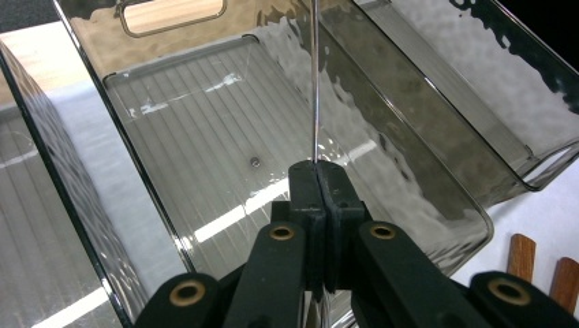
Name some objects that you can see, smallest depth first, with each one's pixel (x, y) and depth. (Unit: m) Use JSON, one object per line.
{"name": "clear gray plastic tray", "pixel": [48, 278], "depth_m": 0.178}
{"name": "brown wooden handle", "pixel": [520, 257], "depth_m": 0.240}
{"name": "clear gray plastic tray", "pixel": [213, 115], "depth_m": 0.252}
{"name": "clear gray plastic tray", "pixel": [497, 107], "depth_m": 0.320}

